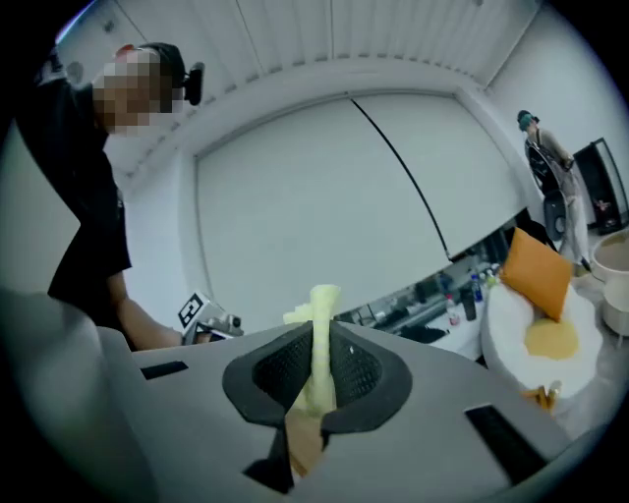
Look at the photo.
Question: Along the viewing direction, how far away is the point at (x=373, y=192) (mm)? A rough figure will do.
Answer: 959

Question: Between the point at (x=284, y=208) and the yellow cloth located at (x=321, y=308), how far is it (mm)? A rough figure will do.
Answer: 989

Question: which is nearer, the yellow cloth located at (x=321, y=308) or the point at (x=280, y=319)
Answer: yellow cloth located at (x=321, y=308)

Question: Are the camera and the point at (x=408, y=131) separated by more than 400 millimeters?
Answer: yes

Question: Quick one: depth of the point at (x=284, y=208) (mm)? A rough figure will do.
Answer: 998

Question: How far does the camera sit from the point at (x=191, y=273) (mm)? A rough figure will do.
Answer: 854

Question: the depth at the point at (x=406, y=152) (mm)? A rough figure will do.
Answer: 980

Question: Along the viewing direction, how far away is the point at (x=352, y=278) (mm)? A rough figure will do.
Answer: 899

